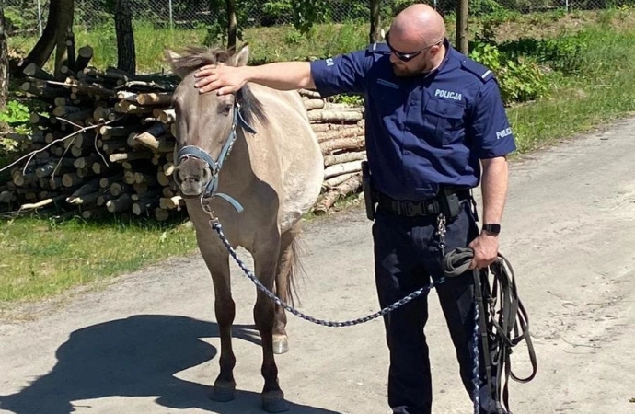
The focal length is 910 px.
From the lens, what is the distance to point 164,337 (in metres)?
6.52

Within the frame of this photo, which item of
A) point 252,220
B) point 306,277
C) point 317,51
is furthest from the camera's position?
point 317,51

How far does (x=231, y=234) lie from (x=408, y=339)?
1.29 meters

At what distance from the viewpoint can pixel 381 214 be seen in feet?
14.6

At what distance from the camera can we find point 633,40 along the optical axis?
2016 centimetres

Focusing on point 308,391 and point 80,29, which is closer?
point 308,391

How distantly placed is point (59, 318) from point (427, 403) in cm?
349

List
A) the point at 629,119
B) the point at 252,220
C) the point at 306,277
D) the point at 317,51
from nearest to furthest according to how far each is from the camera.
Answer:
the point at 252,220 → the point at 306,277 → the point at 629,119 → the point at 317,51

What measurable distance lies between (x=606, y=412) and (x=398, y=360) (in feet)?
4.25

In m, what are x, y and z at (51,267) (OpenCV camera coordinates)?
(-2.43, 0.55, 8.30)

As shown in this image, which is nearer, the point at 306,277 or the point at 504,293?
the point at 504,293

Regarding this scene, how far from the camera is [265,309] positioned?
5.44m

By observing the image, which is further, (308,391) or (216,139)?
(308,391)

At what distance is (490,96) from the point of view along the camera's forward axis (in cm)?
411

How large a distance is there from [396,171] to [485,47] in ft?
39.5

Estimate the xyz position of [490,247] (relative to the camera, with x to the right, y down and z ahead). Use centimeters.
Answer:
(78, 18, 411)

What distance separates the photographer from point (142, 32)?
2258 centimetres

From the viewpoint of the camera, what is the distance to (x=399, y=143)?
13.7 ft

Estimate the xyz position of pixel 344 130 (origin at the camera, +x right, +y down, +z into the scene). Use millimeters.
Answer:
(323, -914, 10820)

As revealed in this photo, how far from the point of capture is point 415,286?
176 inches

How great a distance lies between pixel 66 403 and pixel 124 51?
964 centimetres

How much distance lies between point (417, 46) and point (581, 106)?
11129 mm

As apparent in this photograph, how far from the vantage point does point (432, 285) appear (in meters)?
4.32
